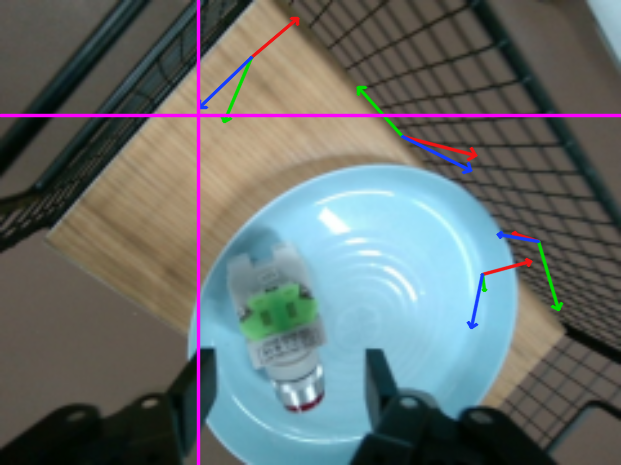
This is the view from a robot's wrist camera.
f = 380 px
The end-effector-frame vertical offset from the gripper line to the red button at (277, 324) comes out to 2.4 centimeters up.
